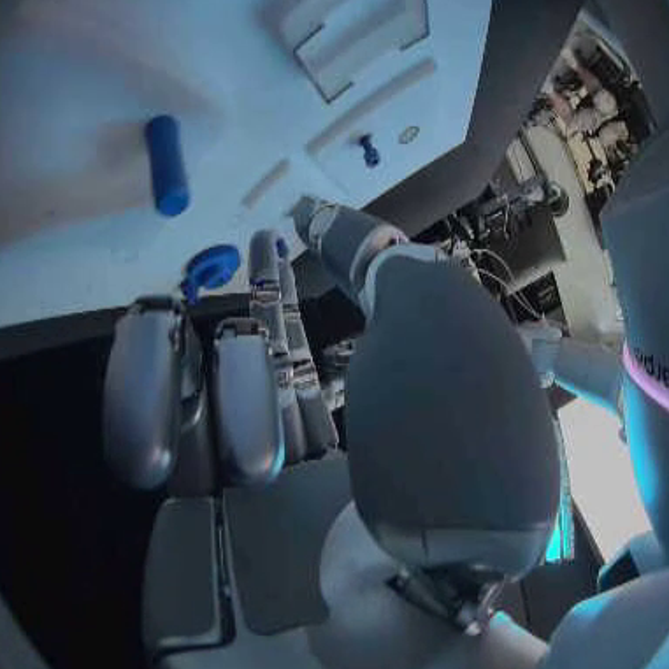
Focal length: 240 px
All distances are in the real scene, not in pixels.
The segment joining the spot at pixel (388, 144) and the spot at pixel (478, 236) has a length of 0.644 metres.
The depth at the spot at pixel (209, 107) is 0.091 metres.
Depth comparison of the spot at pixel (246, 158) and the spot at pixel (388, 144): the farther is the spot at pixel (388, 144).
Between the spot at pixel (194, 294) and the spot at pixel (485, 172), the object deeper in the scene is the spot at pixel (485, 172).
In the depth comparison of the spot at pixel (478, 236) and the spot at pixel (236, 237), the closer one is the spot at pixel (236, 237).
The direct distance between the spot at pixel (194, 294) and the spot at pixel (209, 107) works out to 0.184 metres.
